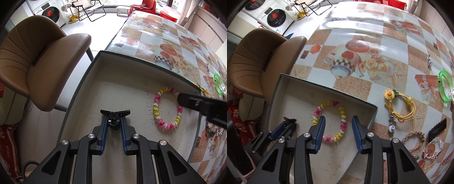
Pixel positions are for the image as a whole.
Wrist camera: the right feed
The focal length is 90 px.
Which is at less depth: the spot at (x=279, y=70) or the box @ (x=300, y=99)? That would be the box @ (x=300, y=99).
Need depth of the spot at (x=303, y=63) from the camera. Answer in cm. That's 19.9cm.
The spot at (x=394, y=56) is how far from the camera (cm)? Approximately 13.8cm.
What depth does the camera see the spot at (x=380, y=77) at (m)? The depth is 0.143m.
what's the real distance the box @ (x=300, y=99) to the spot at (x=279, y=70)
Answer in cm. Approximately 38.7cm.
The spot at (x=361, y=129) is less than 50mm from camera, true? no
